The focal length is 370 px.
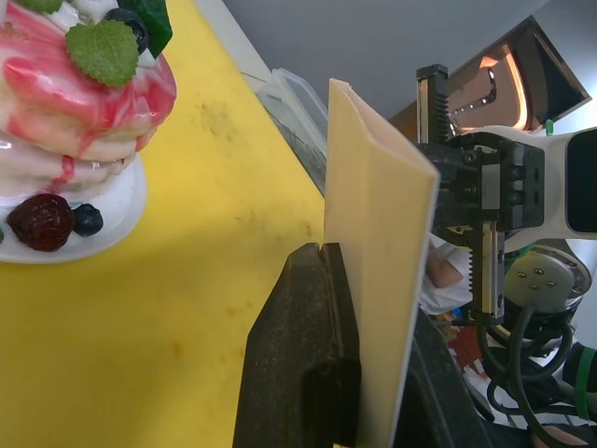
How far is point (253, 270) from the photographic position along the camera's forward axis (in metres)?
0.25

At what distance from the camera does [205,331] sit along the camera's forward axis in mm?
183

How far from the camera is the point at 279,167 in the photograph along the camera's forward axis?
1.276 feet

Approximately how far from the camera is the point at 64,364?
124 millimetres

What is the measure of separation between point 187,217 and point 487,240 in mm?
162

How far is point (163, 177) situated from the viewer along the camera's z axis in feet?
0.73

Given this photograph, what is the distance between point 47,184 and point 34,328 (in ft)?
0.16

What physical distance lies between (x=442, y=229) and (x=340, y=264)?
10.9 centimetres

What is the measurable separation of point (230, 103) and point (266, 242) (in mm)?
173

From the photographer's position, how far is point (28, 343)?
120mm

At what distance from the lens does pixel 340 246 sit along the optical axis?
8.0 cm

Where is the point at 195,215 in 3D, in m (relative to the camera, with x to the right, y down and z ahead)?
(-0.064, -0.007, 0.229)

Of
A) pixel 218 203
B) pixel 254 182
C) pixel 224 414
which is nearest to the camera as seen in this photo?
pixel 224 414

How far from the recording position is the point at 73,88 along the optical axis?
10.9 centimetres

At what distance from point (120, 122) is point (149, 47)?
33mm

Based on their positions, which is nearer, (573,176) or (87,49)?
(87,49)

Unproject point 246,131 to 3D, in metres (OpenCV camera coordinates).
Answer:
(-0.051, -0.096, 0.369)

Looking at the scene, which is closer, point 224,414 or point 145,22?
point 145,22

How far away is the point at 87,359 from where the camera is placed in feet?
0.43

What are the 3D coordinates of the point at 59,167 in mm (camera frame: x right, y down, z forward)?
(-84, -21, 128)

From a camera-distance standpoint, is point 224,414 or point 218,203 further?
point 218,203

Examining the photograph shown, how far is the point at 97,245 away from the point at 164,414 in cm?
7.3

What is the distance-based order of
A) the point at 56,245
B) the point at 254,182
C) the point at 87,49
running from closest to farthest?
the point at 87,49 → the point at 56,245 → the point at 254,182
